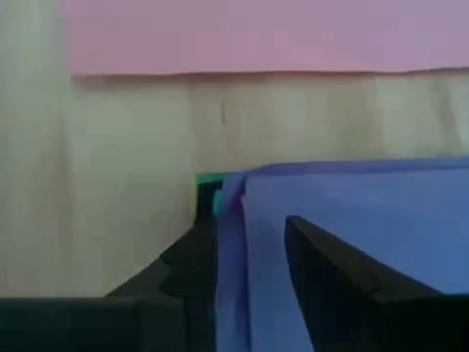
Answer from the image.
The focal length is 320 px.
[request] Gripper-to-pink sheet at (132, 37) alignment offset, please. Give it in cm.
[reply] 4.6 to the left, 6.3 up
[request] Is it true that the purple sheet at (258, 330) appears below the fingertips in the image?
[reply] yes
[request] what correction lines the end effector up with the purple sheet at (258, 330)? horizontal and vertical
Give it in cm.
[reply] 0.1 to the right, 3.5 down
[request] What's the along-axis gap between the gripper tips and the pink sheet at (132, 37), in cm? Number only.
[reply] 3.4
